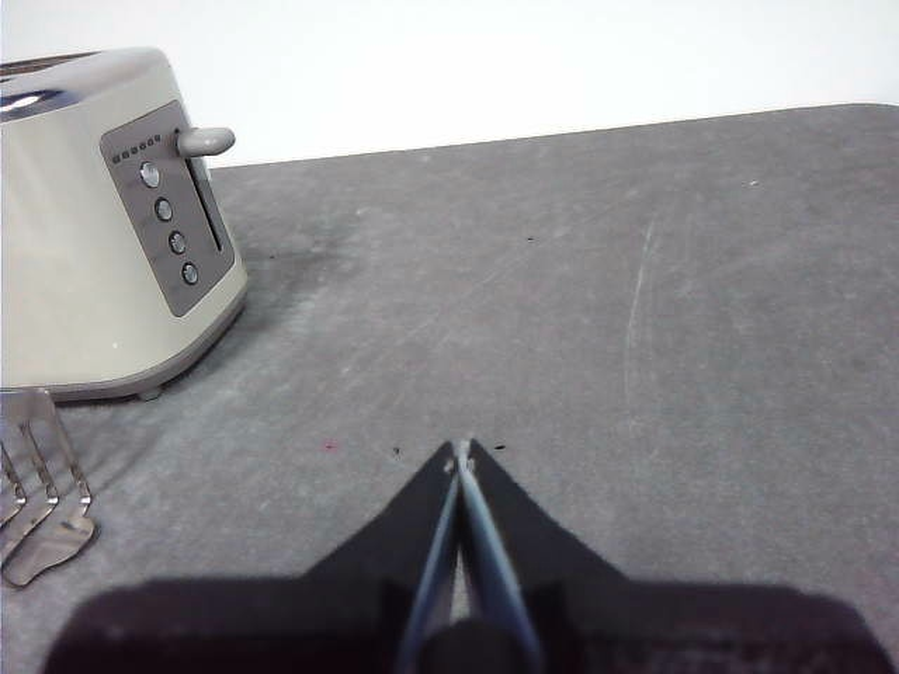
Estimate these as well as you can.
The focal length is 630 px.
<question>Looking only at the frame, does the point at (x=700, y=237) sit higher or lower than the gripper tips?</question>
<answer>higher</answer>
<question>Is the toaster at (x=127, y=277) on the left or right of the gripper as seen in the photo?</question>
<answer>left</answer>
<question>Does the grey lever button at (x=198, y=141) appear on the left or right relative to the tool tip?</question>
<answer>left</answer>
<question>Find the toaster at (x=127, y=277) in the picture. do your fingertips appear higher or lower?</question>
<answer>lower</answer>
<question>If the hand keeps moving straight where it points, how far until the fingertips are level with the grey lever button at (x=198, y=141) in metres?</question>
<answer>0.286</answer>
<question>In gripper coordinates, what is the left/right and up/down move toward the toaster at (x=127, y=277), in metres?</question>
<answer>left by 0.183 and down by 0.025</answer>
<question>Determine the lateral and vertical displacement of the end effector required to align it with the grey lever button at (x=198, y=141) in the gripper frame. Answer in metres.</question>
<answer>left by 0.154 and up by 0.043</answer>
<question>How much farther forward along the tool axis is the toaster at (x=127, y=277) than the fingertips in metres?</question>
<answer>0.233</answer>
